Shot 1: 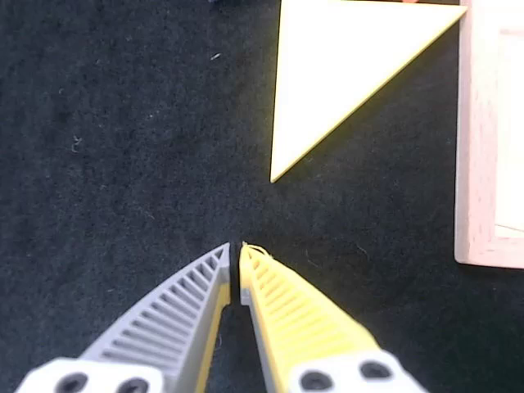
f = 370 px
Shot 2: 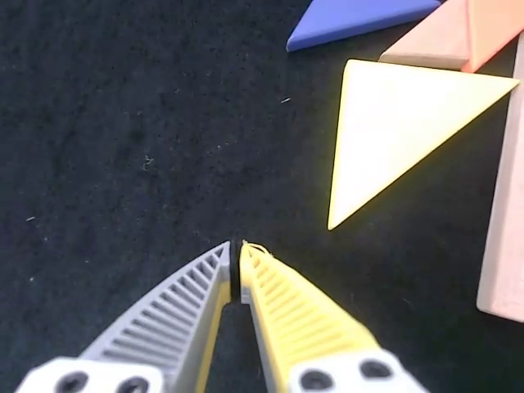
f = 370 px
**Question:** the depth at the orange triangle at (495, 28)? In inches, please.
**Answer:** ~5.6 inches

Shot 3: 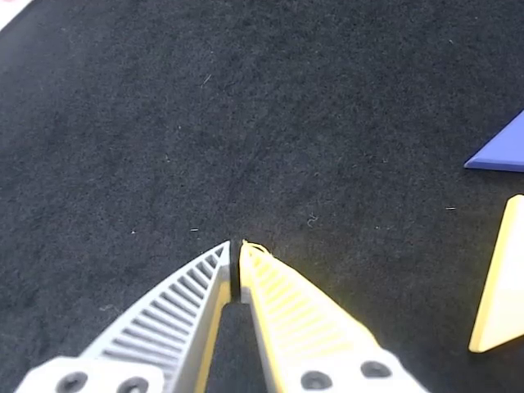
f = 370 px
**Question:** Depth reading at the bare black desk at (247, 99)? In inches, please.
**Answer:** ~7.0 inches

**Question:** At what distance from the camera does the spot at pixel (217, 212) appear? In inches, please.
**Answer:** ~6.3 inches

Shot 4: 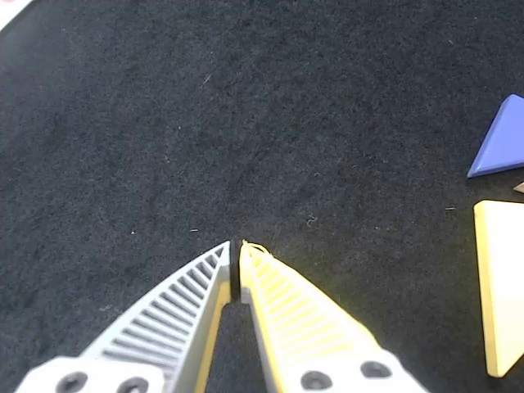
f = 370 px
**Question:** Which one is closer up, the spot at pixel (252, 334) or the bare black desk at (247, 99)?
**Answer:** the spot at pixel (252, 334)

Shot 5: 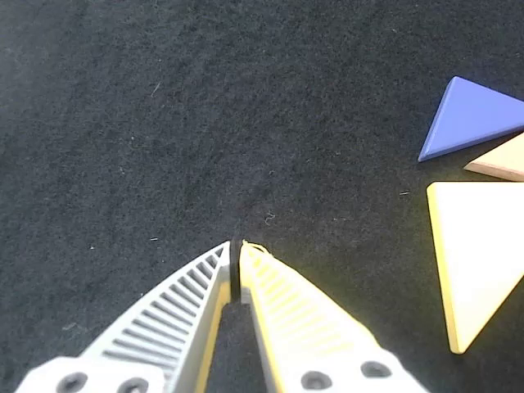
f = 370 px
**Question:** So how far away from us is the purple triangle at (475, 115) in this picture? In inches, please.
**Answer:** ~6.6 inches

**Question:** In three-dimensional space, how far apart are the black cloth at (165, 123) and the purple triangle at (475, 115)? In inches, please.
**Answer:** ~5.5 inches

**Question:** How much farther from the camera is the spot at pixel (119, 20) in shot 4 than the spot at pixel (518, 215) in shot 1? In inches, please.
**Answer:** 2.4 inches

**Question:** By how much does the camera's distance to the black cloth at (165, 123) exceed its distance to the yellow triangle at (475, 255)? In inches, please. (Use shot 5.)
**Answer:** ~1.3 inches

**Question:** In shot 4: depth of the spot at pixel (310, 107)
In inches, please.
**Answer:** ~7.0 inches

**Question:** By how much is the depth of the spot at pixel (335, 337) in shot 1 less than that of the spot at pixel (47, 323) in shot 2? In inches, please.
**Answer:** 2.0 inches

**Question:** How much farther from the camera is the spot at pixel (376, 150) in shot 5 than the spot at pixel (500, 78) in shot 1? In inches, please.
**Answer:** 1.4 inches

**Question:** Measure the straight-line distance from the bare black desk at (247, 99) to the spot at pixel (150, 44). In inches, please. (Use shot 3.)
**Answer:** ~2.3 inches

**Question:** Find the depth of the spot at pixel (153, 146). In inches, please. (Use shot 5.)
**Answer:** ~6.8 inches

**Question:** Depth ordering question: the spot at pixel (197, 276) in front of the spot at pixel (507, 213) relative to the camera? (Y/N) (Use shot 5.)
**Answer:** Y

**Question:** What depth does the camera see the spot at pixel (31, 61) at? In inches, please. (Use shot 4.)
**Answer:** ~7.4 inches

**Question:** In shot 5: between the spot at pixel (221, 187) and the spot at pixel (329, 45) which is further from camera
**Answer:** the spot at pixel (329, 45)

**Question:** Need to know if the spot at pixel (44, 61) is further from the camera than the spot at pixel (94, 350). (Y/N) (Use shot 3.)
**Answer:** Y

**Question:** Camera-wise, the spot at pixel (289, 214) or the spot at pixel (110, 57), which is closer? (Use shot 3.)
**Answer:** the spot at pixel (289, 214)

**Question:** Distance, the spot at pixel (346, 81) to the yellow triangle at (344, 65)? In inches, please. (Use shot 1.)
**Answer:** ~0.2 inches

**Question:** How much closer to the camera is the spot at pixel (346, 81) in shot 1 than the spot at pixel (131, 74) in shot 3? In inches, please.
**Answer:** 1.9 inches

